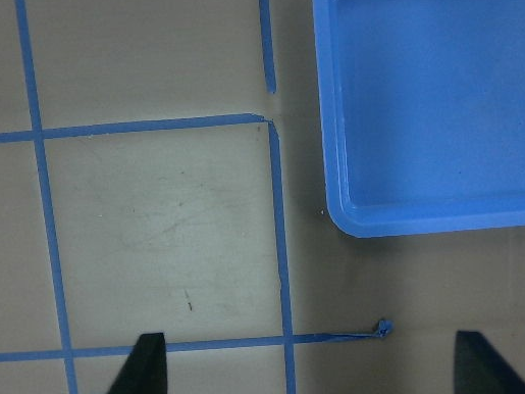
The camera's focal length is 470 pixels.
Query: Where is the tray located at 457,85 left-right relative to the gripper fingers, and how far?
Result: 0.169 metres right.
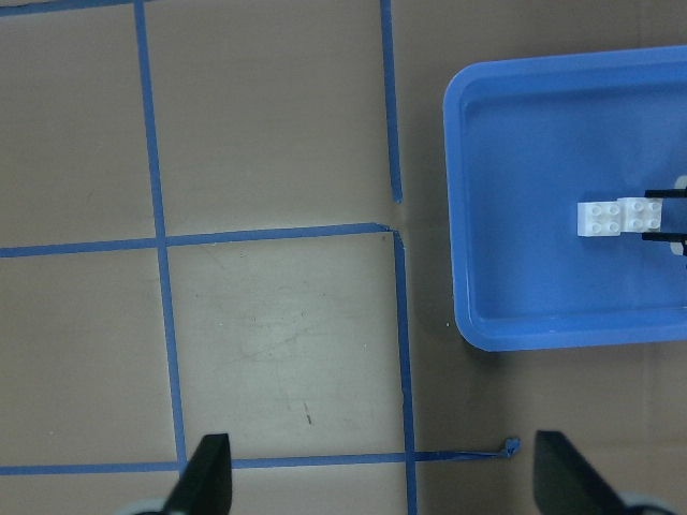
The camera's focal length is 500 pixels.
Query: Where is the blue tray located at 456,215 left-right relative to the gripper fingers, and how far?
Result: 0.090 metres right.
